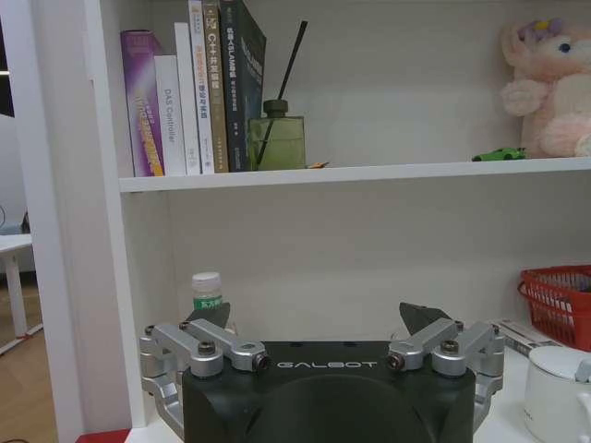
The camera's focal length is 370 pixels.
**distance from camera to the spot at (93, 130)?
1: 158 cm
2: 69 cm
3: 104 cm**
2

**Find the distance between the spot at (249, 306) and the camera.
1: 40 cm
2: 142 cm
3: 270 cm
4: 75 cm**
4

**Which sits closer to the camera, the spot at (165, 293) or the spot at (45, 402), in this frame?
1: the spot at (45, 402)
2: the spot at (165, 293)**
2

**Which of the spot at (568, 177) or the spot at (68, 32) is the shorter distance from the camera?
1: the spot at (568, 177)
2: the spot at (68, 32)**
2

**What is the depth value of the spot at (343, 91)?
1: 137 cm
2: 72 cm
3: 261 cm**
2

